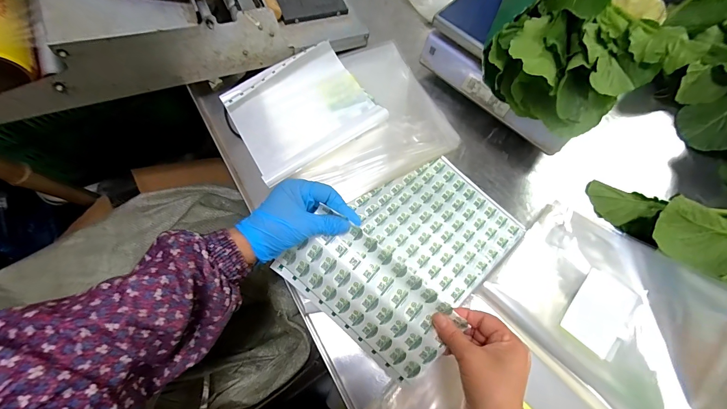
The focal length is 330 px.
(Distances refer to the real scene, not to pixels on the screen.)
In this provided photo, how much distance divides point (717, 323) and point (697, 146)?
0.338 m

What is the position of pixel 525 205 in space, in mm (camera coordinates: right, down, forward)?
(256, 1, 514)

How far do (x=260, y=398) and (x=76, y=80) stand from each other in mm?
525

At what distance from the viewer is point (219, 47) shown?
1.673ft

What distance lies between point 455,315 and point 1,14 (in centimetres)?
71.3

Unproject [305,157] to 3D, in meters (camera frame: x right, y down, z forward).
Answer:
(-0.087, -0.070, 0.489)

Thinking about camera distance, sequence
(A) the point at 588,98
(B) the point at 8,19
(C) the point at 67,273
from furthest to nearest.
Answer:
(C) the point at 67,273 → (B) the point at 8,19 → (A) the point at 588,98

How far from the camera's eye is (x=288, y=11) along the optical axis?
1.911 feet

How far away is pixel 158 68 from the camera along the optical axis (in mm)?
506

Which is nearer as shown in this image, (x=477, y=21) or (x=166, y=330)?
(x=166, y=330)

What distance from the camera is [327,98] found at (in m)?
0.545

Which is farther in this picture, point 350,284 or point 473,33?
point 473,33

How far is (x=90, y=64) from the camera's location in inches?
17.89

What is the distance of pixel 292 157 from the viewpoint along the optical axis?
488 millimetres

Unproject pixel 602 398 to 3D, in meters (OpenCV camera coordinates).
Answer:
(0.290, 0.235, 0.395)

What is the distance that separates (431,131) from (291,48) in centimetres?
28.7

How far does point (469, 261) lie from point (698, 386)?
0.280 meters

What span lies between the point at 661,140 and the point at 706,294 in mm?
324

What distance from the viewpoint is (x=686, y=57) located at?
36.5 centimetres

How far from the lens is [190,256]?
0.979ft

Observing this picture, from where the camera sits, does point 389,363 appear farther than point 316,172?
No

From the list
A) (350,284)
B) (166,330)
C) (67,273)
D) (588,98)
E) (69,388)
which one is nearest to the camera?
(69,388)

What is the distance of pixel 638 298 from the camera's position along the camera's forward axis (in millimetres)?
426
